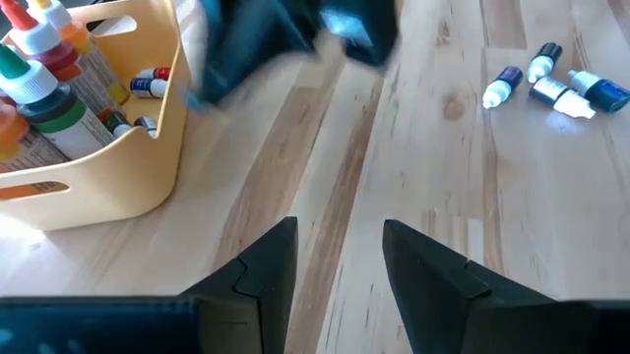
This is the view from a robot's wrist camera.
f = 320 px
line length the spot at pixel (442, 204) to the spot at pixel (206, 311) (cm) ... 21.9
additional distance the spot at pixel (571, 186) beyond the spot at pixel (206, 311) (cm) ... 19.3
direct distance the spot at pixel (309, 180)–the spot at pixel (57, 230) (cm) ... 19.9
sensor-to-spot at pixel (57, 230) distance (cm) ... 24.5
the spot at pixel (442, 204) depth estimate (cm) ... 22.9
distance the spot at pixel (571, 186) to the spot at pixel (309, 218) (cm) ... 19.1
